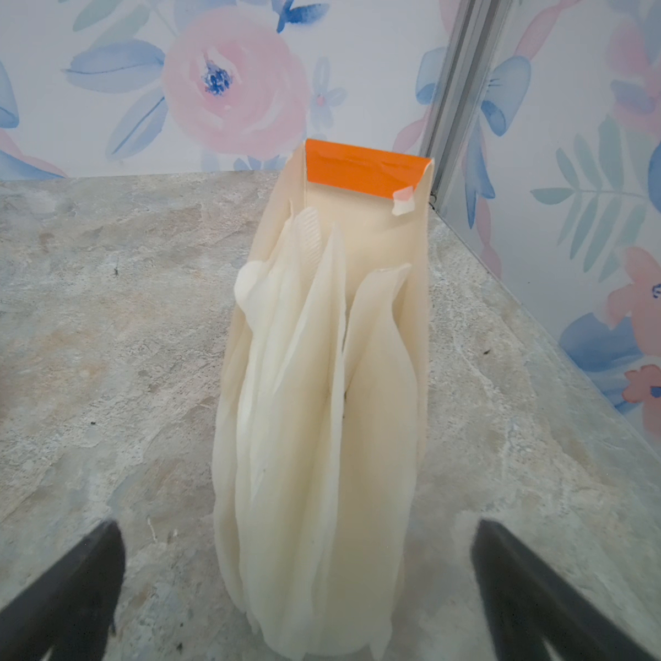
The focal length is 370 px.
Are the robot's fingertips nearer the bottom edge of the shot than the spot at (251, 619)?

No

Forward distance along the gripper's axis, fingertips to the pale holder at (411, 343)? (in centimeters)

4.0 centimeters

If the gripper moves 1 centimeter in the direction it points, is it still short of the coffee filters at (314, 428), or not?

Yes

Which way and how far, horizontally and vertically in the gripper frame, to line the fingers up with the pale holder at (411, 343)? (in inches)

Right 1.4 inches / up 1.3 inches

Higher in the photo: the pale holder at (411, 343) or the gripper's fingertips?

The pale holder at (411, 343)

